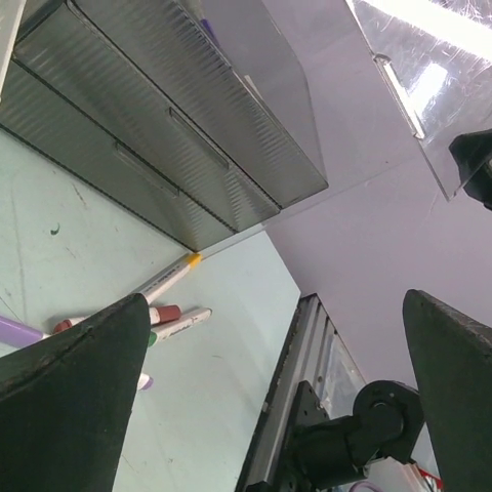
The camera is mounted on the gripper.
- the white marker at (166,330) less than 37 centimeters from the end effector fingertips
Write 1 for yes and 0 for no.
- 1
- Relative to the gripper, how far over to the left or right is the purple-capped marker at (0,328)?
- left 14.9 centimeters
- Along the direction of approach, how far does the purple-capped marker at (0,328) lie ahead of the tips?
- 3.6 centimeters
